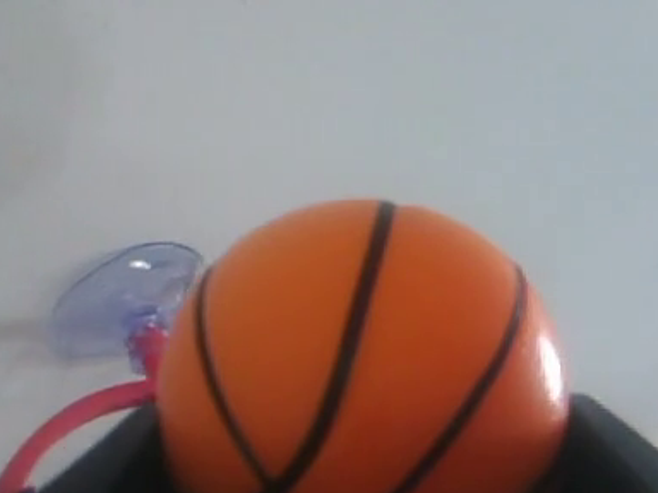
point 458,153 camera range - 23.6 centimeters.
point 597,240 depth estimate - 34.1 centimeters.
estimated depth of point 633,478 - 9.0 centimeters.
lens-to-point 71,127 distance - 15.7 centimeters.
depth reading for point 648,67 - 26.4 centimeters.
